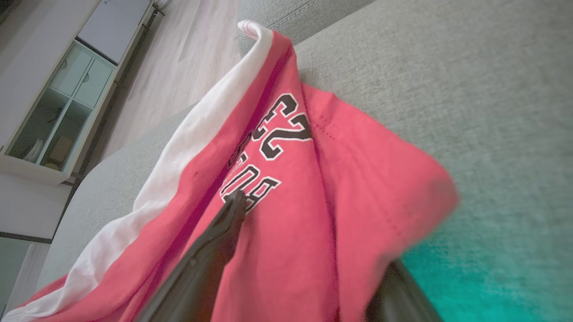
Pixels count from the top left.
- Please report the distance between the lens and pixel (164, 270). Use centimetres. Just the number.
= 12.7
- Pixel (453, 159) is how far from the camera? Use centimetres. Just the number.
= 7.4
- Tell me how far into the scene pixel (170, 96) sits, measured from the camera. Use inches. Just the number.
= 51.1
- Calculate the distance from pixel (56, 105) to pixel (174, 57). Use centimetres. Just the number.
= 91.4
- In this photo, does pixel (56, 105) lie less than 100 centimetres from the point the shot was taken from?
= no
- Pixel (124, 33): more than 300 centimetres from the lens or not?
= no
